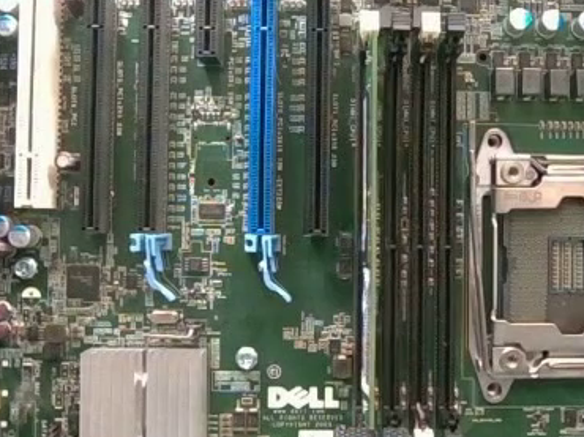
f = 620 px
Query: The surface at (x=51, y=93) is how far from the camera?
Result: Maybe 9.2in.
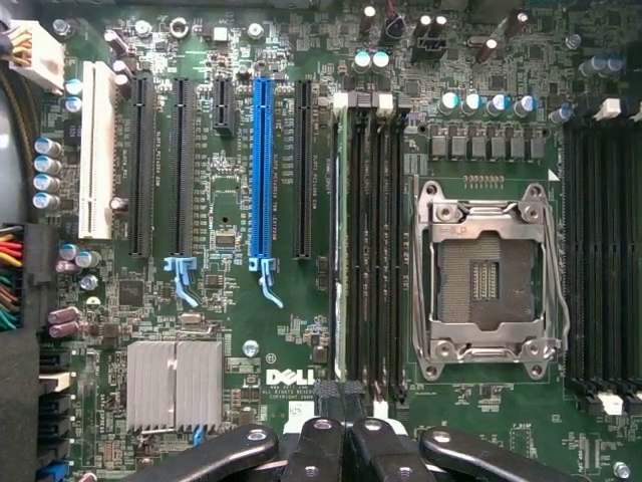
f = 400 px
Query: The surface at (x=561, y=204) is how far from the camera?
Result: Maybe 8.3in.
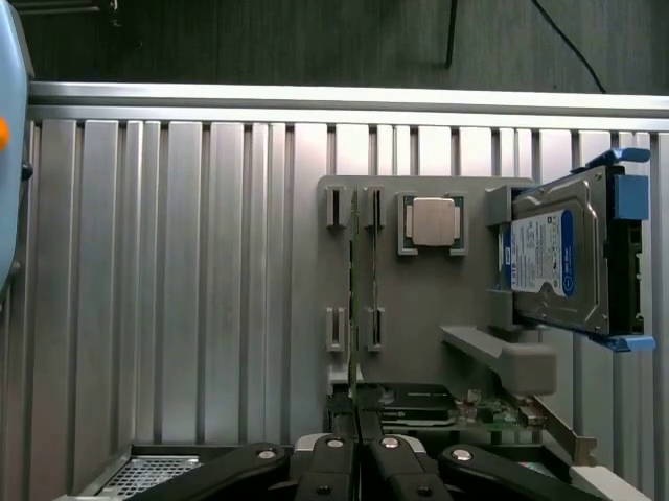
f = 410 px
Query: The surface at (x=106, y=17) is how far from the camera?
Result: Maybe 43.0in.
